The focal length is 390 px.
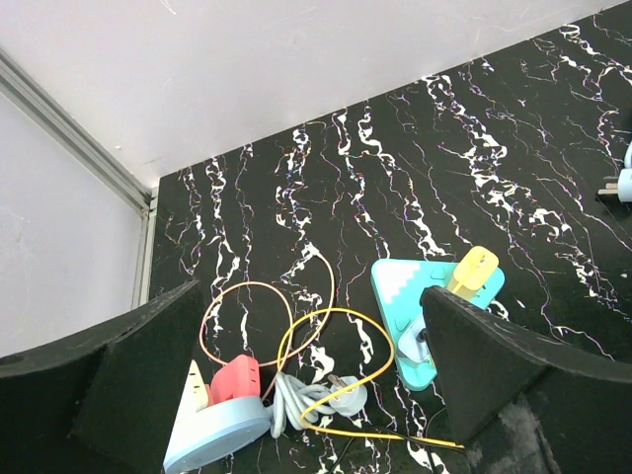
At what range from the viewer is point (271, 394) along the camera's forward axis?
1.383 feet

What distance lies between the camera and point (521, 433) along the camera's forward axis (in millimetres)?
79

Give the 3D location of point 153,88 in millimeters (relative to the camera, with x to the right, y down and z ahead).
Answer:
(-243, -226, 567)

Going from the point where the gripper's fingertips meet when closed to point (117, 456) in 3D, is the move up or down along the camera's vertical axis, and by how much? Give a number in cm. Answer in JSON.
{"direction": "down", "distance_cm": 3.0}

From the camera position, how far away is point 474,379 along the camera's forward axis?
10.2 cm

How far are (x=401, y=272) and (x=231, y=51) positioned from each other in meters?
0.40

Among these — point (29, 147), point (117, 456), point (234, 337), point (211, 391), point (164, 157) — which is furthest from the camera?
point (164, 157)

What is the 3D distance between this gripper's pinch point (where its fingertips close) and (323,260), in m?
0.35

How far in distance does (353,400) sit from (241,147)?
480 millimetres

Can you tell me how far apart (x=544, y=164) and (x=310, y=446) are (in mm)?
432

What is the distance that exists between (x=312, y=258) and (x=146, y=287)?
0.862ft

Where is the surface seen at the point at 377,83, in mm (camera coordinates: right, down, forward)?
(99, -259, 631)

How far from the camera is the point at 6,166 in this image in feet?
1.55

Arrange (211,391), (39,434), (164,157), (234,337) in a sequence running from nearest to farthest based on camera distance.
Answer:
1. (39,434)
2. (211,391)
3. (234,337)
4. (164,157)

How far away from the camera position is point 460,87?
598 millimetres

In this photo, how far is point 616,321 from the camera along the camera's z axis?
0.36 meters

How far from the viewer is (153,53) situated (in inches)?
20.80

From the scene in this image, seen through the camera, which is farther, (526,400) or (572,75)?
(572,75)

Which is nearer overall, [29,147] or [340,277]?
[340,277]

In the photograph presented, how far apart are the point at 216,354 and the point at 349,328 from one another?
169mm

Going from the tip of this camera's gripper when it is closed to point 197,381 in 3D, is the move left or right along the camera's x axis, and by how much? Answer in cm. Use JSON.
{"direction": "left", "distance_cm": 10.8}

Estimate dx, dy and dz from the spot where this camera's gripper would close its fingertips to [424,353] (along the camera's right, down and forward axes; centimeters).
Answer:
(9.3, 7.7, 17.9)

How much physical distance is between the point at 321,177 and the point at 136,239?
354mm

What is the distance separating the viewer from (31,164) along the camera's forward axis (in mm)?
509

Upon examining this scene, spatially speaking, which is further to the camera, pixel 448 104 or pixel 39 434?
pixel 448 104

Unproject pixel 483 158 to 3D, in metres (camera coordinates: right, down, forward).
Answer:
(0.222, -0.110, 0.513)

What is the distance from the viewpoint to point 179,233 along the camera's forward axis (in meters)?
0.61
